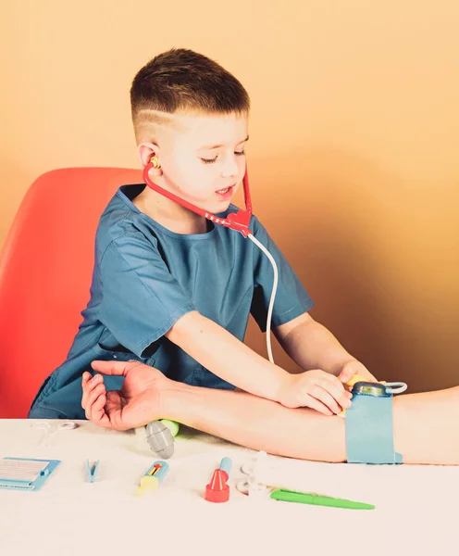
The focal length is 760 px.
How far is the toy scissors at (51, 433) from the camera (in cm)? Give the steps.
Edges: (32, 429), (78, 422)
Physical size across the line of sight: about 6.5 cm
Size in the image = sqrt((78 - 32)^2 + (429 - 422)^2) = 47 px
Distance from the camera = focal length * physical size / size in the image = 760 * 6.5 / 47 = 105.1 cm
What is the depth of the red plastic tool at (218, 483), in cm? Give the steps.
Edges: (217, 468), (217, 503)
Physical size across the line of sight: about 3.7 cm
Size in the image = 503 - 468 = 35 px
Distance from the camera = focal length * physical size / size in the image = 760 * 3.7 / 35 = 80.3 cm
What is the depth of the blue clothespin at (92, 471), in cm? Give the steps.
Edges: (93, 460), (90, 483)
Physical size across the line of sight: about 2.6 cm
Size in the image = sqrt((93 - 90)^2 + (483 - 460)^2) = 23 px
Distance from the camera = focal length * physical size / size in the image = 760 * 2.6 / 23 = 85.9 cm
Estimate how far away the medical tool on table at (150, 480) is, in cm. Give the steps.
Edges: (166, 461), (138, 495)
Physical size across the line of sight: about 5.0 cm
Size in the image = sqrt((166 - 138)^2 + (495 - 461)^2) = 44 px
Distance from the camera = focal length * physical size / size in the image = 760 * 5.0 / 44 = 86.4 cm
